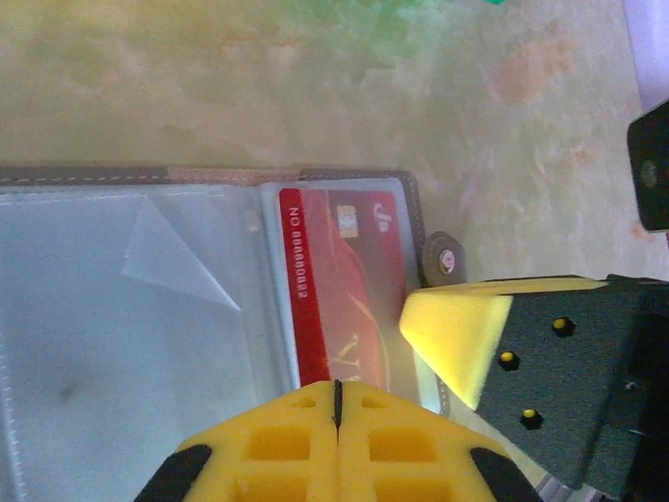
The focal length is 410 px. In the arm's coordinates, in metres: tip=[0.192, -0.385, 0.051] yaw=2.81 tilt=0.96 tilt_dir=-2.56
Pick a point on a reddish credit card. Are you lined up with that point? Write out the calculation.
Reddish credit card: pixel (342, 240)
Spot straight below the gripper: (275, 370)
Gap right in the image ≈ 0.021 m
Gap up in the image ≈ 0.040 m
Image right, in the arm's axes = (cos(yaw), sin(yaw)) = (cos(2.81), sin(2.81)) = (-0.946, 0.326)
Image up, in the arm's axes = (-sin(yaw), cos(yaw)) = (-0.326, -0.946)
Move = gap right × image right + gap up × image up = 0.021 × (-0.946, 0.326) + 0.040 × (-0.326, -0.946) = (-0.033, -0.031) m
Goal = tip + move = (0.192, -0.385) + (-0.033, -0.031) = (0.159, -0.416) m
Distance to move = √((-0.033)² + (-0.031)²) = 0.045 m
Lined up (within 0.02 m)? 0.045 ≥ 0.02, so no
